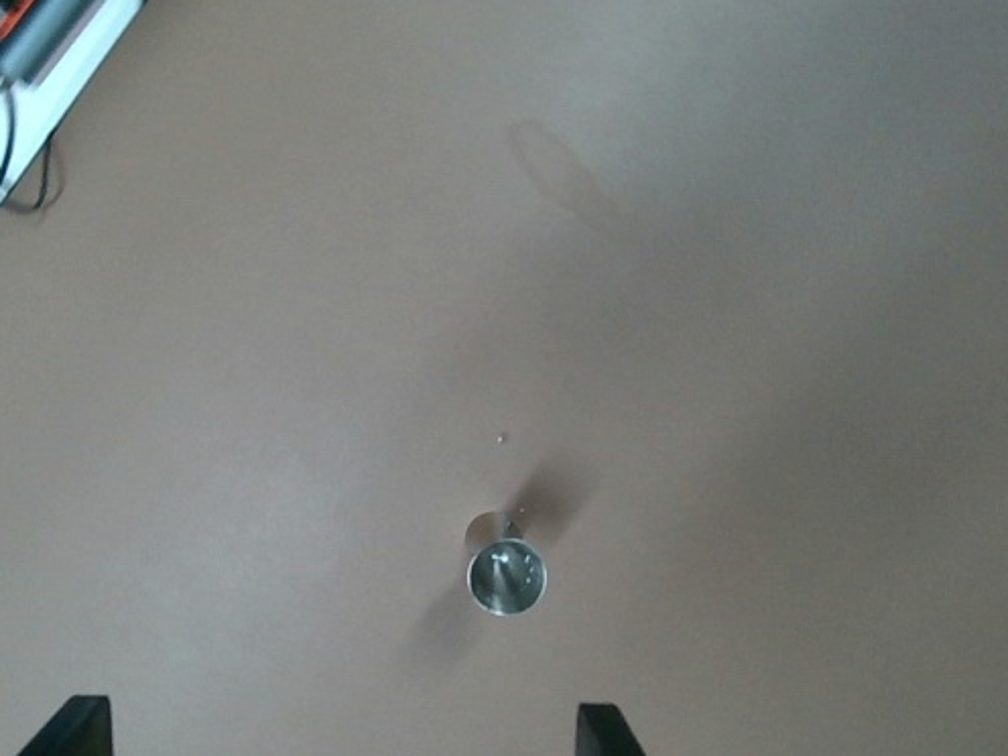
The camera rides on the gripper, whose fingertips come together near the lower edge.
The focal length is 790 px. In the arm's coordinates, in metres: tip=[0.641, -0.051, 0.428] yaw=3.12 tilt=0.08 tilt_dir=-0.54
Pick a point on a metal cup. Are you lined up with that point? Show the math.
Metal cup: at (507, 572)
Spot straight below the gripper: (423, 497)
Offset right in the image ≈ 0.056 m
Offset up in the image ≈ -0.034 m
Image right, in the arm's axes = (cos(yaw), sin(yaw)) = (cos(3.12), sin(3.12)) = (-1.000, 0.022)
Image up, in the arm's axes = (-sin(yaw), cos(yaw)) = (-0.022, -1.000)
Move = offset right × image right + offset up × image up = 0.056 × (-1.000, 0.022) + (-0.034) × (-0.022, -1.000) = (-0.055, 0.035) m
New position = tip + move = (0.641, -0.051) + (-0.055, 0.035) = (0.586, -0.016) m
Length of the move = √((-0.055)² + 0.035²) = 0.065 m
Lined up (within 0.02 m)? 0.065 ≥ 0.02, so no
